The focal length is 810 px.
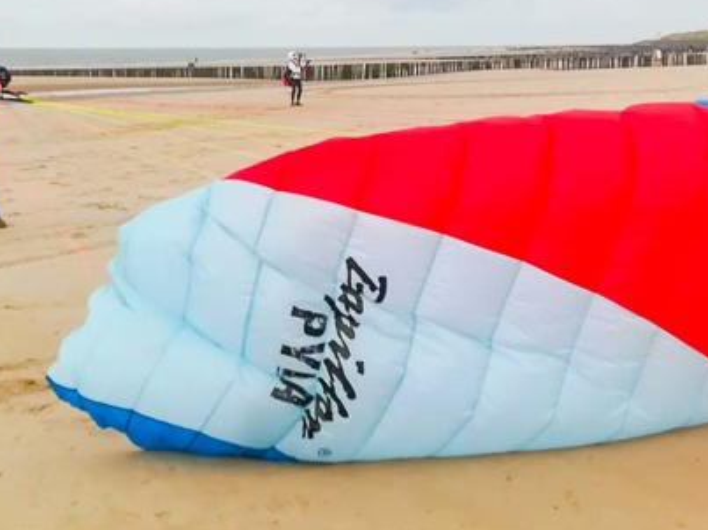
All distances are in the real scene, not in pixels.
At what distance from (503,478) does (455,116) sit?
1244cm

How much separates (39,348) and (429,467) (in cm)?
206

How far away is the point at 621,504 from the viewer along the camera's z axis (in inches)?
105

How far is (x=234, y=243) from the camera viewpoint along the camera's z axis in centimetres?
275

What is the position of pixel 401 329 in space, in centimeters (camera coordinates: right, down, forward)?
(15, 21, 279)

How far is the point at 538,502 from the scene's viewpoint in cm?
265

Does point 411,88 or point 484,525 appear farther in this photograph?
point 411,88

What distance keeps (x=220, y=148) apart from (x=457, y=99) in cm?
968

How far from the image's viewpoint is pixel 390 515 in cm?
254

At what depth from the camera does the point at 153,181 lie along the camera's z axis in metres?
8.32

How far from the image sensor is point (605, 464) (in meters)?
2.88

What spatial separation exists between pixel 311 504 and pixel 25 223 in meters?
4.75

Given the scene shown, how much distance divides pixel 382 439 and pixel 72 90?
26.8 m

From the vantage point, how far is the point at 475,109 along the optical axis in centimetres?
1573

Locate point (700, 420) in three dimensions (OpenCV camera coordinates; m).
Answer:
(1.20, 0.54, 3.12)

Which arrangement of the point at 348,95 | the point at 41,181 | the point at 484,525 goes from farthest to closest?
the point at 348,95 → the point at 41,181 → the point at 484,525

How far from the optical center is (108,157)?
10.3 m

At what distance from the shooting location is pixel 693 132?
3.23 m

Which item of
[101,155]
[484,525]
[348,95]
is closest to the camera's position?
[484,525]

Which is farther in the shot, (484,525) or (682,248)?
(682,248)

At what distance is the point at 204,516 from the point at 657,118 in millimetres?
2208

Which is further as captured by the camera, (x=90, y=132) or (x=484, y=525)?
(x=90, y=132)

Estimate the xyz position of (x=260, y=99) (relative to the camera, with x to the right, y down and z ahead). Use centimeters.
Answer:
(-260, -460, 2202)
